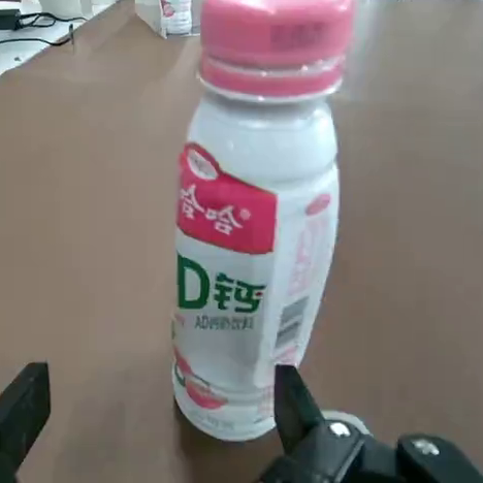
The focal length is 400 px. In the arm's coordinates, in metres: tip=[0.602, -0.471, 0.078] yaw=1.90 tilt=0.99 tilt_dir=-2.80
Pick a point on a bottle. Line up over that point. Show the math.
Bottle: pixel (258, 201)
Where the gripper would land: (173, 454)
Gap right in the image: about 0.031 m
Gap up in the image: about 0.011 m
Image right, in the arm's axes = (cos(yaw), sin(yaw)) = (cos(1.90), sin(1.90)) = (-0.323, 0.946)
Image up, in the arm's axes = (-sin(yaw), cos(yaw)) = (-0.946, -0.323)
Move = gap right * image right + gap up * image up = 0.031 * (-0.323, 0.946) + 0.011 * (-0.946, -0.323) = (-0.020, 0.026) m
Target = tip + move = (0.602, -0.471) + (-0.020, 0.026) = (0.582, -0.445) m
Length of the move = sqrt((-0.020)^2 + 0.026^2) = 0.033 m
Lined up already (within 0.02 m)? 0.033 >= 0.02, so no
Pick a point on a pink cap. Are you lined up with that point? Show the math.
Pink cap: pixel (274, 41)
Where the gripper would land: (173, 454)
Gap right in the image: about 0.033 m
Gap up in the image: about 0.018 m
Image right, in the arm's axes = (cos(yaw), sin(yaw)) = (cos(1.90), sin(1.90)) = (-0.323, 0.946)
Image up, in the arm's axes = (-sin(yaw), cos(yaw)) = (-0.946, -0.323)
Move = gap right * image right + gap up * image up = 0.033 * (-0.323, 0.946) + 0.018 * (-0.946, -0.323) = (-0.028, 0.025) m
Target = tip + move = (0.602, -0.471) + (-0.028, 0.025) = (0.574, -0.446) m
Length of the move = sqrt((-0.028)^2 + 0.025^2) = 0.038 m
Lined up (within 0.02 m)? 0.038 >= 0.02, so no
